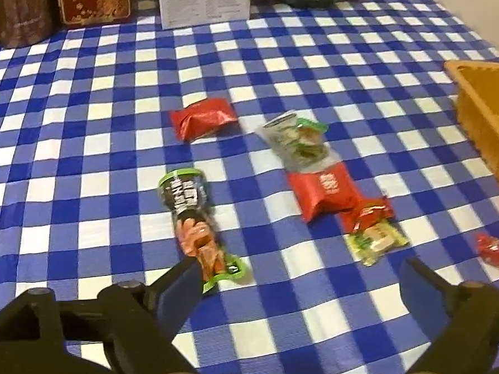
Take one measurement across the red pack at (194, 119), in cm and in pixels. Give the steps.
Real size ≈ 6.1 cm
Edge pixels: (174, 128), (230, 105)
Size in the image = √((230 - 174)² + (128 - 105)²) = 61 px
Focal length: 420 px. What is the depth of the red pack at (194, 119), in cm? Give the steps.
Distance from the camera = focal length · real size / size in the image = 420 · 6.1 / 61 = 42.0 cm
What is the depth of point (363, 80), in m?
0.520
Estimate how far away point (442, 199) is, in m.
0.388
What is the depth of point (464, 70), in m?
0.454
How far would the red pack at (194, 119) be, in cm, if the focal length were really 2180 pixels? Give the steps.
Distance from the camera = focal length · real size / size in the image = 2180 · 6.1 / 61 = 218.0 cm
